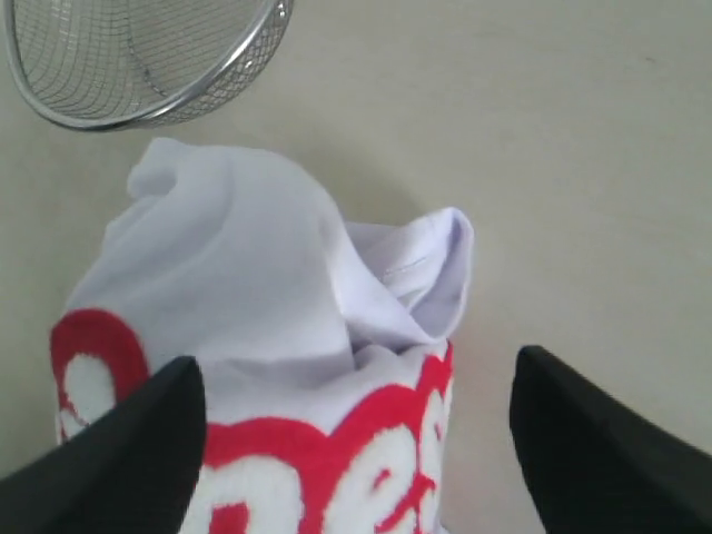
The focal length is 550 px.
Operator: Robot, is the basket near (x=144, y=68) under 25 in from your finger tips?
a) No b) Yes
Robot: b)
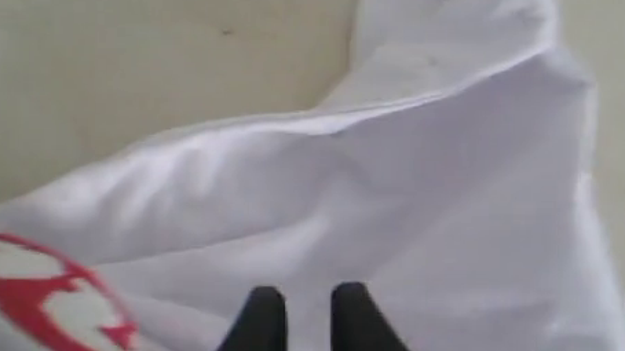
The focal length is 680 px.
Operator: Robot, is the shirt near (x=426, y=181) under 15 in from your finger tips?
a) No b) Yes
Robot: b)
